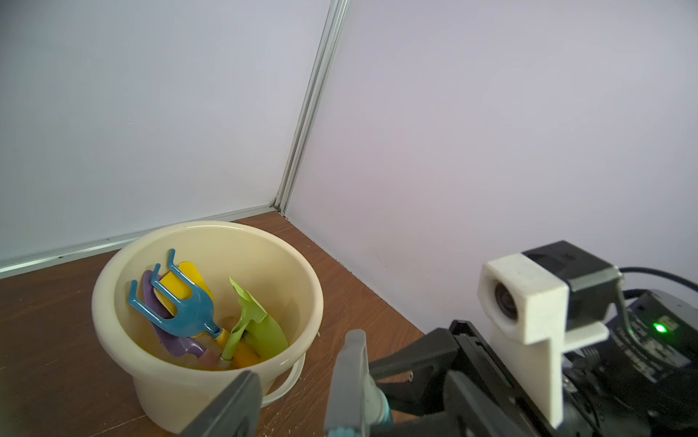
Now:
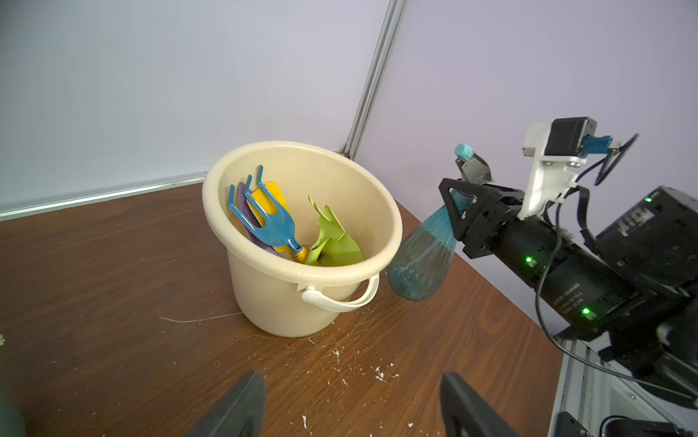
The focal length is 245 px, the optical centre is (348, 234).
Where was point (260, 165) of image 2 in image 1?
[171, 249]
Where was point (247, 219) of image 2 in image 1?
[153, 313]
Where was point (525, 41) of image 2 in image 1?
[420, 126]
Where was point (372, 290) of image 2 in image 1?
[296, 370]
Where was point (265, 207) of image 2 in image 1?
[177, 292]
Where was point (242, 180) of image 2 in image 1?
[149, 268]
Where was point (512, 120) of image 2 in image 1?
[417, 185]
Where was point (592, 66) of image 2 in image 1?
[466, 150]
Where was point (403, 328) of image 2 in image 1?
hidden
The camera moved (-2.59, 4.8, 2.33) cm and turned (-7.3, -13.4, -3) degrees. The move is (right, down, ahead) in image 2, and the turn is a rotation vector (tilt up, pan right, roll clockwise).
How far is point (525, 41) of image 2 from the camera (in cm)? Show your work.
Same point in image 1: (420, 126)
Lens distortion: small, but non-square pixels can throw off triangulation
Estimated depth ~ 46.1 cm
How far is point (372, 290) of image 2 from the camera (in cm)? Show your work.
Same point in image 1: (296, 370)
Lens distortion: small, but non-square pixels can throw off triangulation
Estimated depth ~ 29.6 cm
